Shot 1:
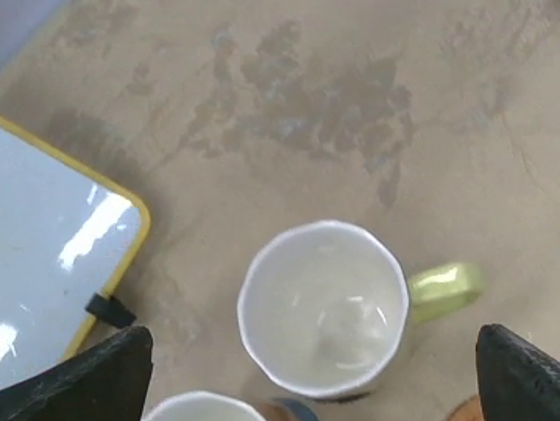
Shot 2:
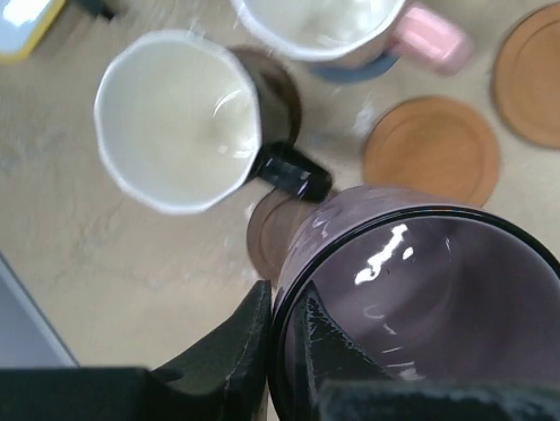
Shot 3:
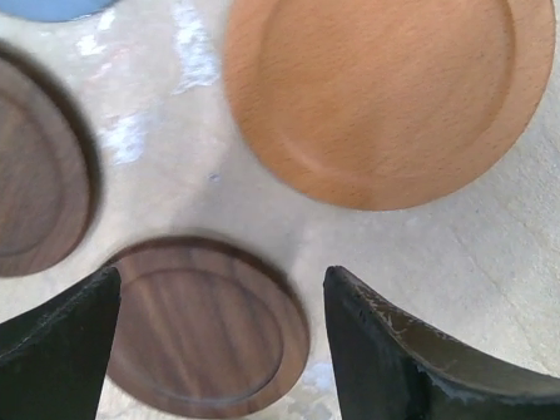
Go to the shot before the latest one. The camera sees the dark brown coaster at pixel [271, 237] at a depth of 33.3 centimetres.
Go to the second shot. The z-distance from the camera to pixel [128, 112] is 23.7 centimetres.
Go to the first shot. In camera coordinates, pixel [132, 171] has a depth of 47.4 centimetres.
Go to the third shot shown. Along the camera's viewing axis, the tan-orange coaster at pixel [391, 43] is 13.5 centimetres out.
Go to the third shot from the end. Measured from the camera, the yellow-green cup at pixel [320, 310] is 37.3 centimetres away.
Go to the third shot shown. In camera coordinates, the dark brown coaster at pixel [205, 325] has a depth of 18.6 centimetres.
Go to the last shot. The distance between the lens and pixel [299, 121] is 14.6 centimetres.
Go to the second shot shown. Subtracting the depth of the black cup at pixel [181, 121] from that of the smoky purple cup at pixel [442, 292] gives -9.5 centimetres.
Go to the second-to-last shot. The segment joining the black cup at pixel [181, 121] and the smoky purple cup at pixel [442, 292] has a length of 19.2 centimetres.
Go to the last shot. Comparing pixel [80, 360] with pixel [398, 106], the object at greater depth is pixel [398, 106].
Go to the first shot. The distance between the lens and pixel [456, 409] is 35.8 centimetres.
